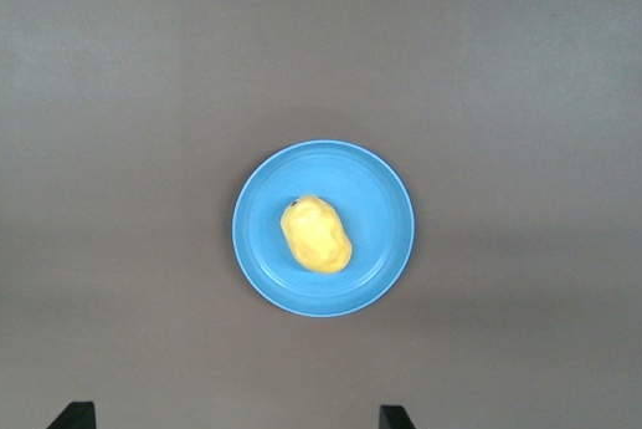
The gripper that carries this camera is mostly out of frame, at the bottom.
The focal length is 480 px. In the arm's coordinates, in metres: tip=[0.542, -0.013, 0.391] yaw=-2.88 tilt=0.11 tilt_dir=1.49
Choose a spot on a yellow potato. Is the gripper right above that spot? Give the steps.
Yellow potato: at (316, 238)
Going straight down, the gripper lands at: (273, 219)
Gap right in the picture ≈ 0.045 m
Gap up in the picture ≈ -0.013 m
Picture right, in the arm's axes = (cos(yaw), sin(yaw)) = (cos(-2.88), sin(-2.88)) = (-0.966, -0.259)
Picture up, in the arm's axes = (-sin(yaw), cos(yaw)) = (0.259, -0.966)
Move = gap right × picture right + gap up × picture up = 0.045 × (-0.966, -0.259) + (-0.013) × (0.259, -0.966) = (-0.047, 0.001) m
New position = tip + move = (0.542, -0.013) + (-0.047, 0.001) = (0.495, -0.012) m
Length of the move = √((-0.047)² + 0.001²) = 0.047 m
Lined up (within 0.02 m)? 0.047 ≥ 0.02, so no
